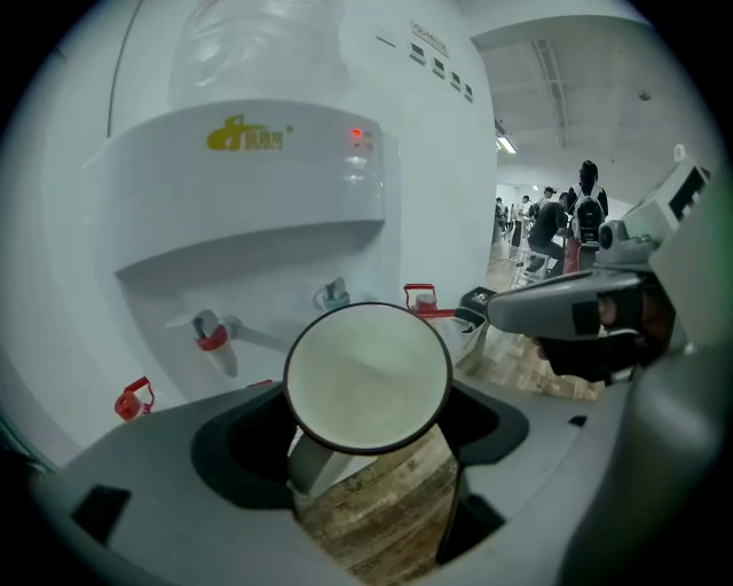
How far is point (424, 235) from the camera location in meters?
0.614

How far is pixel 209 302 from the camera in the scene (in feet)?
0.414

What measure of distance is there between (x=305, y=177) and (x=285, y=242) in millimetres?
61

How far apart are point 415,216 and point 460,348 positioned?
470 millimetres

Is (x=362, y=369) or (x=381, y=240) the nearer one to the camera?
(x=362, y=369)

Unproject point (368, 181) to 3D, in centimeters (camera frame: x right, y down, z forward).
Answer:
(0.1, -10.4, 14.4)

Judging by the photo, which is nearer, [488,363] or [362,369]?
[362,369]

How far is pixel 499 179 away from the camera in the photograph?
12.388 ft

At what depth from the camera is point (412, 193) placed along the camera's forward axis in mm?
521

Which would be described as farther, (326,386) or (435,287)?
(435,287)

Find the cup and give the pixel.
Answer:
[367, 378]

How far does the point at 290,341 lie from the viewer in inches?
7.46

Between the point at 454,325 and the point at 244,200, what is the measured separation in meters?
0.588

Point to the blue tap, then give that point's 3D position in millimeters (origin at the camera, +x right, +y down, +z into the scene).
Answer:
[333, 295], at (-29, 3, 152)

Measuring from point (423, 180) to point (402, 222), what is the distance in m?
0.183

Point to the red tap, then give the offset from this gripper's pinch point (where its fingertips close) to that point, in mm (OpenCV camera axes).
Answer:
(212, 335), offset (-121, -22, -10)

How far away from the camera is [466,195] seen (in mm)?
704

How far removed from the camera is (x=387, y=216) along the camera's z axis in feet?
0.566

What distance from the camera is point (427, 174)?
20.83 inches

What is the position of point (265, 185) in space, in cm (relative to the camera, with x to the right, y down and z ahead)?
(-7.2, -7.6, 10.1)
